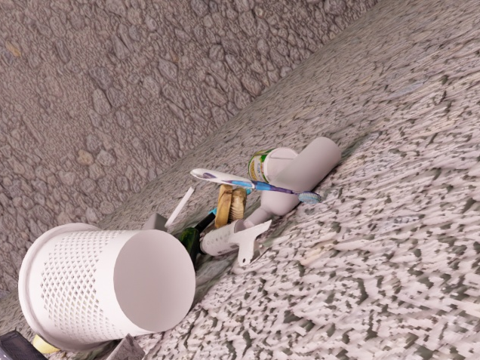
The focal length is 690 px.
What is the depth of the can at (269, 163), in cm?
119.4
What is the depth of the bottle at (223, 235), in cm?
105.0
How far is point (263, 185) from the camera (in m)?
0.964
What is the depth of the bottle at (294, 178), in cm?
102.4
